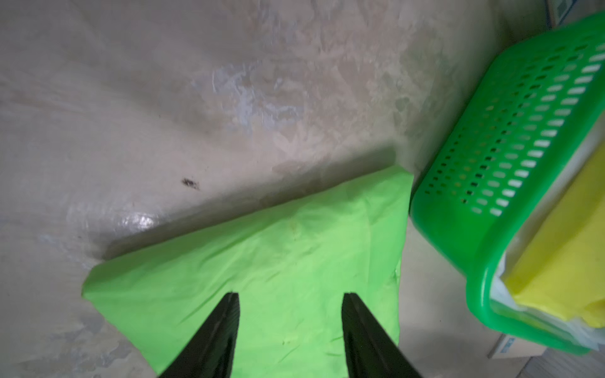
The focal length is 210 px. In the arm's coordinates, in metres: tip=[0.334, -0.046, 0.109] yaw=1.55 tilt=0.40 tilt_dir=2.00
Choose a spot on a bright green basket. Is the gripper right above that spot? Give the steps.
Bright green basket: pixel (536, 105)
Going straight down, the gripper lands at: (265, 237)
Error right in the picture ~ 0.202 m
Error up in the picture ~ 0.083 m
Picture right, in the arm's axes = (cos(yaw), sin(yaw)) = (cos(1.55), sin(1.55)) = (0.021, 1.000)
Picture up, in the arm's axes = (-sin(yaw), cos(yaw)) = (-1.000, 0.021)
Move = error right * picture right + error up * picture up = 0.202 * (0.021, 1.000) + 0.083 * (-1.000, 0.021) = (-0.079, 0.204) m
Target = tip + move = (0.334, -0.046) + (-0.079, 0.204) = (0.255, 0.158) m
Distance to move = sqrt((-0.079)**2 + 0.204**2) = 0.219 m
Lined up (within 0.02 m)? 0.219 >= 0.02, so no
